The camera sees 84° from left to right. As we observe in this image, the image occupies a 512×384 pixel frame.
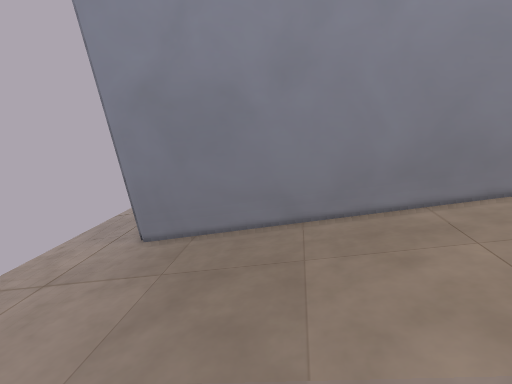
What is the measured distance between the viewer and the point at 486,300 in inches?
21.28

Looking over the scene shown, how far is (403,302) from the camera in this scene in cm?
57.7

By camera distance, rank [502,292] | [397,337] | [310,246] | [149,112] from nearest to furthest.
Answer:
[397,337], [502,292], [310,246], [149,112]

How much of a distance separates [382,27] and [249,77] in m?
0.465

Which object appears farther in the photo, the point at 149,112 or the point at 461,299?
the point at 149,112

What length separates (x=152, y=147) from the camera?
1.151 metres

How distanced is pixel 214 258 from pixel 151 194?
1.449 feet

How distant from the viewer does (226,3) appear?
0.987 metres

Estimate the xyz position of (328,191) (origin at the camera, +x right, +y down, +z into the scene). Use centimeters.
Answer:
(27.6, -0.2, 109.1)

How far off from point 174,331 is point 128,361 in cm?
10.0

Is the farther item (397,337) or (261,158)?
(261,158)

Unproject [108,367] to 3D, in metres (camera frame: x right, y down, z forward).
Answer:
(-0.285, 0.339, 0.553)

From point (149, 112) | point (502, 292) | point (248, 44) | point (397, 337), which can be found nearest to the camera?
point (397, 337)

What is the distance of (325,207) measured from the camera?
1.108 metres

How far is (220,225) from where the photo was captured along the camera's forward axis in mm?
1190

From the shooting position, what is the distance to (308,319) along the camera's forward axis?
0.580 m

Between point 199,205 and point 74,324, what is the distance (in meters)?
0.583

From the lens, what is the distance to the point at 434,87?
957mm

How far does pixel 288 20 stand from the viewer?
3.189 feet

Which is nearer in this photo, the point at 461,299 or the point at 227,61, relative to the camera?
the point at 461,299

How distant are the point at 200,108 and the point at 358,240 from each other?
2.404 feet

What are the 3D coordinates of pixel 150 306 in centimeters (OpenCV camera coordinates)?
(-27.2, 29.5, 73.9)

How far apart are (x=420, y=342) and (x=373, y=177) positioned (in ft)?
2.209
